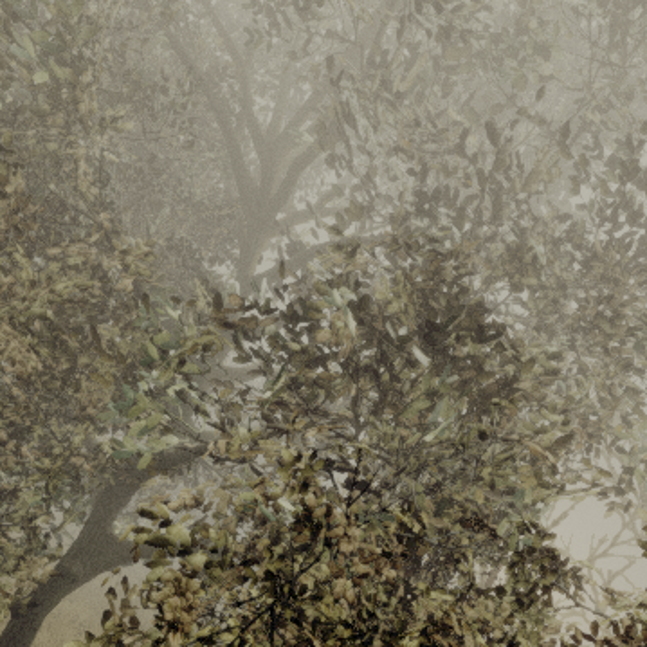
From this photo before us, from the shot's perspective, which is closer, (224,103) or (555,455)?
(555,455)

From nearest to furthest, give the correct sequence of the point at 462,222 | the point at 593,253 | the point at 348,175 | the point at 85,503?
the point at 593,253 → the point at 462,222 → the point at 85,503 → the point at 348,175

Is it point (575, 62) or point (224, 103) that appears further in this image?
point (575, 62)

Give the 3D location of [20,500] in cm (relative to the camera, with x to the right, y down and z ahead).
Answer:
(-383, 227, 723)

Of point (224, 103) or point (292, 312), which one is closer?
point (292, 312)

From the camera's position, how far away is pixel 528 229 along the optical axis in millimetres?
6385

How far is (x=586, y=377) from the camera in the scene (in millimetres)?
6332

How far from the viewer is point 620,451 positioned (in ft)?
20.2

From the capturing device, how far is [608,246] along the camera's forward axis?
611 cm

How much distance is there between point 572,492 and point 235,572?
2855 mm

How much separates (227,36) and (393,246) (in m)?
7.32

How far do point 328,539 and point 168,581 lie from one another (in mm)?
869

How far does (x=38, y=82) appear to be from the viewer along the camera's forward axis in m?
5.61

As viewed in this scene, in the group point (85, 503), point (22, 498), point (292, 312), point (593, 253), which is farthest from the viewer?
point (85, 503)

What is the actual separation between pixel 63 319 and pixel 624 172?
6096mm

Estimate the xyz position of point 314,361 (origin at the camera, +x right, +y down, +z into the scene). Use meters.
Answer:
(-0.07, 0.38, 5.30)

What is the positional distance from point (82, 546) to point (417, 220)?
633 cm

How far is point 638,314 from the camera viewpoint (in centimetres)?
562

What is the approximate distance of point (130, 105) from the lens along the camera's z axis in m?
8.92

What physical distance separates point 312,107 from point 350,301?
6131 mm

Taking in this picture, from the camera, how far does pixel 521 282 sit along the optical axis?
5.95 m

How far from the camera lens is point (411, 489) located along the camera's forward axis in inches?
184

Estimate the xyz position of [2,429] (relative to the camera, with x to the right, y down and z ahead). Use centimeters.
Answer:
(-375, 129, 685)
